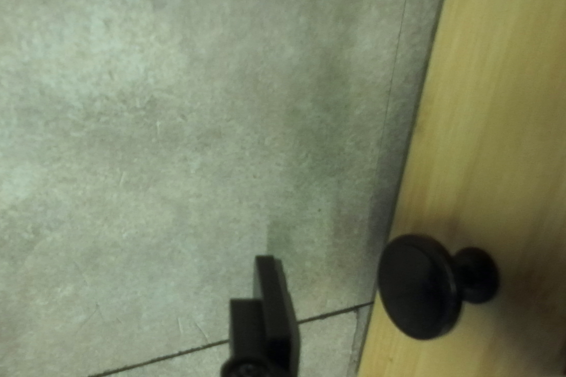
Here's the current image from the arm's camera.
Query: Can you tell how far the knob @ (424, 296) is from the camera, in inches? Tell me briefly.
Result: In camera coordinates, the knob @ (424, 296) has a depth of 6.6 inches.
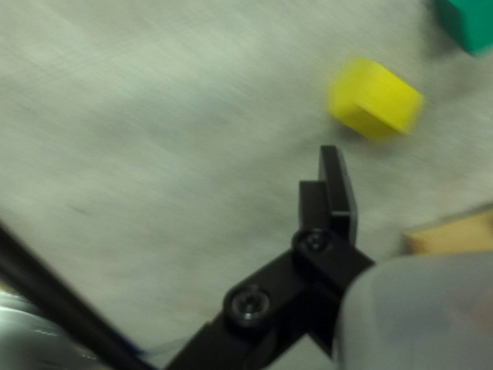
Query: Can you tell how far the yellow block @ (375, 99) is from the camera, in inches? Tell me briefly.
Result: In camera coordinates, the yellow block @ (375, 99) has a depth of 9.8 inches.
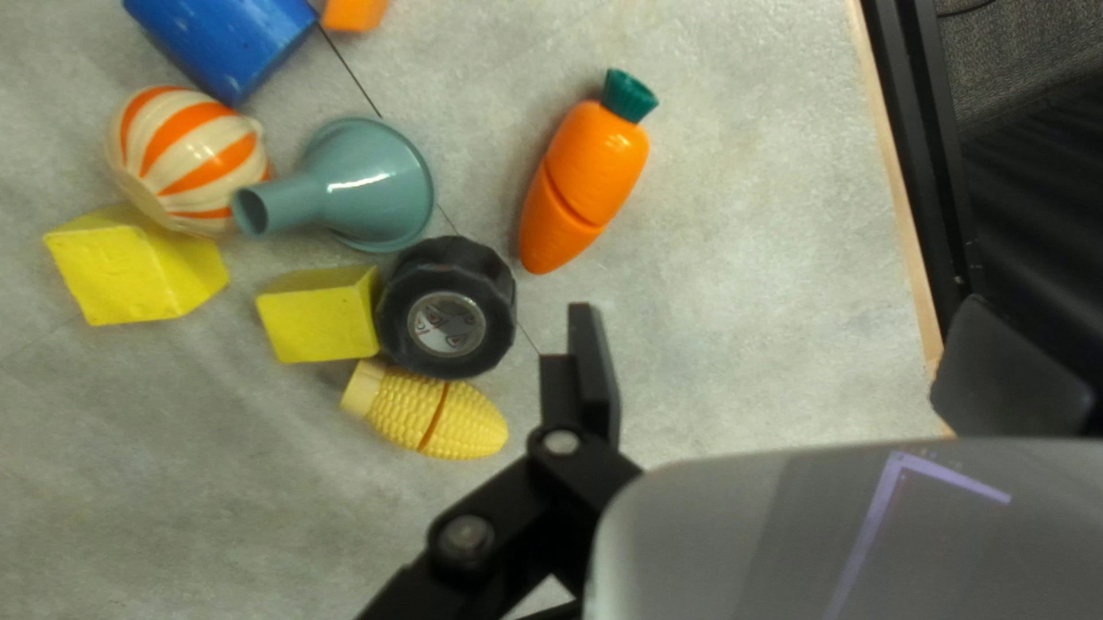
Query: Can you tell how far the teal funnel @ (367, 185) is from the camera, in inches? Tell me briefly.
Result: In camera coordinates, the teal funnel @ (367, 185) has a depth of 8.7 inches.
